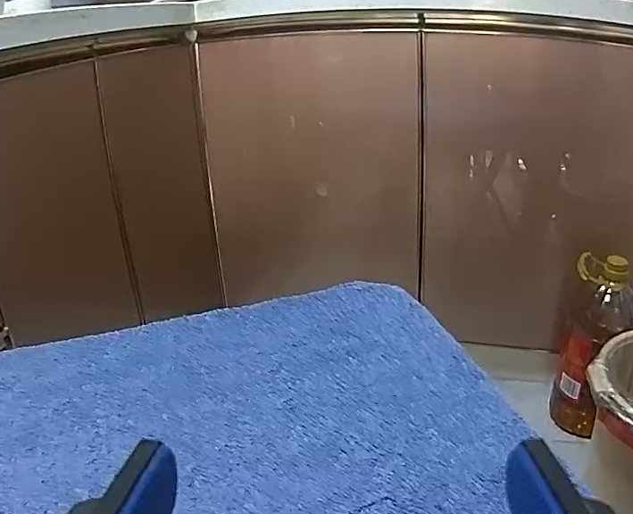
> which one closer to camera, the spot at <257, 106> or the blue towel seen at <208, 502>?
the blue towel seen at <208, 502>
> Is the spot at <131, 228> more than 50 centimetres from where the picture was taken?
yes
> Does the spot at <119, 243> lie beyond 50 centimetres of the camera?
yes
